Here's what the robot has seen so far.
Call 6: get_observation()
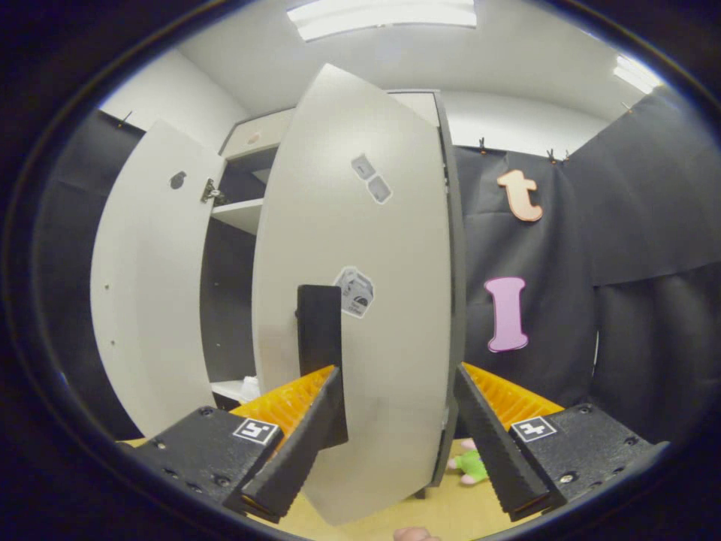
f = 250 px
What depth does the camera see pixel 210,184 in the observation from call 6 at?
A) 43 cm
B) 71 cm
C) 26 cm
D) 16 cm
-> A
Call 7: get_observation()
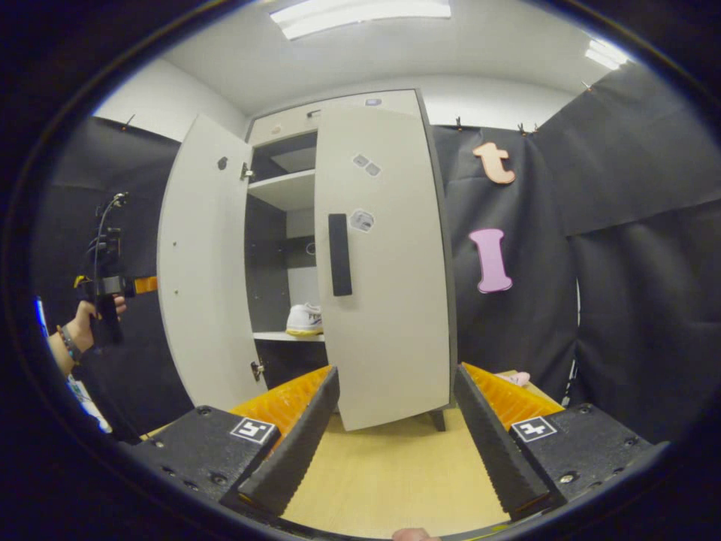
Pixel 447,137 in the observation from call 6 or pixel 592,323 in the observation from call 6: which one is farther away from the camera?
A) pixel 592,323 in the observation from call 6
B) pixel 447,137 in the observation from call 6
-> A
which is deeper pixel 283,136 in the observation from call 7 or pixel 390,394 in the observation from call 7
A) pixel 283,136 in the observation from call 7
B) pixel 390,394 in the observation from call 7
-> A
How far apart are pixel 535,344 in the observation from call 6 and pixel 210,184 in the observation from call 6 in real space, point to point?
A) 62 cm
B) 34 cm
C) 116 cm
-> C
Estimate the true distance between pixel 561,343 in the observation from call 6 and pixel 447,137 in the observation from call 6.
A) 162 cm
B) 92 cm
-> B
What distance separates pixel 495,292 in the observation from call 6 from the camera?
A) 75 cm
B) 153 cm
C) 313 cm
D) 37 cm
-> A
